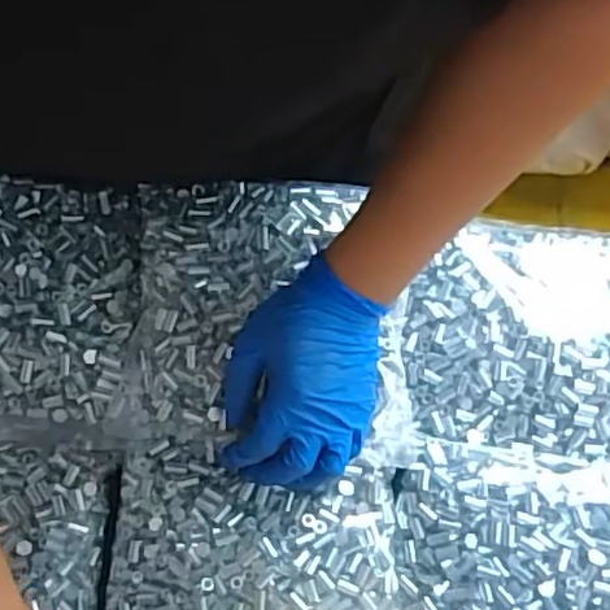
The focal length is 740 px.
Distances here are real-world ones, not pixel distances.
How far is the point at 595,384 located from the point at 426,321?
0.14 m

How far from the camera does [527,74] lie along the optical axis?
1.413 feet

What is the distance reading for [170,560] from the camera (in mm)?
509

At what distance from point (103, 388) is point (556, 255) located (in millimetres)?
378

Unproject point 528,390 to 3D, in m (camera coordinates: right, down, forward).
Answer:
(0.174, 0.070, 0.582)

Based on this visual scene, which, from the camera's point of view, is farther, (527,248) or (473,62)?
(527,248)

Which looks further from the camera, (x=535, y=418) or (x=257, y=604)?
(x=535, y=418)

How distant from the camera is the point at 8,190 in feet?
1.86

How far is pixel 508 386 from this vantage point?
0.58 meters

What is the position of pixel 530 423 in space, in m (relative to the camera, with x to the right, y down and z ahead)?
(0.175, 0.095, 0.576)

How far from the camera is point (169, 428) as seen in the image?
538 millimetres

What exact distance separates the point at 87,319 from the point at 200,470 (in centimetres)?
13.8

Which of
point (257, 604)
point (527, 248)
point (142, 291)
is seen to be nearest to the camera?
point (257, 604)

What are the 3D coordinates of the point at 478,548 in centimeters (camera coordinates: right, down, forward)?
(12.6, 17.9, 52.3)

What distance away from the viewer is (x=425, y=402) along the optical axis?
583 mm

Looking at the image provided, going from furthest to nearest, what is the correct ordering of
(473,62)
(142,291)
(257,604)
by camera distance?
1. (142,291)
2. (257,604)
3. (473,62)

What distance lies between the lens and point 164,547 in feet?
1.68

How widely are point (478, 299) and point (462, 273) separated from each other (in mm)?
25

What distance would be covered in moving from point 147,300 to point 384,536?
24.7cm

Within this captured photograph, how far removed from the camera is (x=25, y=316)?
1.746ft

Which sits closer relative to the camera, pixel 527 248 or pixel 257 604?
pixel 257 604

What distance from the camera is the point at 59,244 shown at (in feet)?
1.83

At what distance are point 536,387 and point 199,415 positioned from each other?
0.26m
